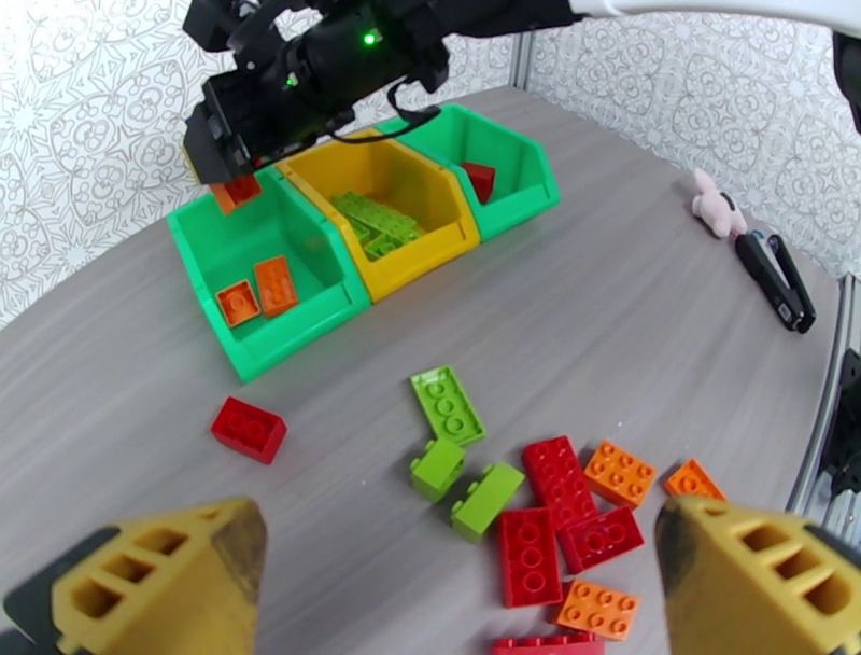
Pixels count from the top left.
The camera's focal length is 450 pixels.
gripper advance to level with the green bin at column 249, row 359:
0.20 metres
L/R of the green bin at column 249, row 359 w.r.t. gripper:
left
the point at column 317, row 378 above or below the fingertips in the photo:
above
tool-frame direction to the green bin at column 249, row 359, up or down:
down
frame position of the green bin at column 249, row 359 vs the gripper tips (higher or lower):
higher
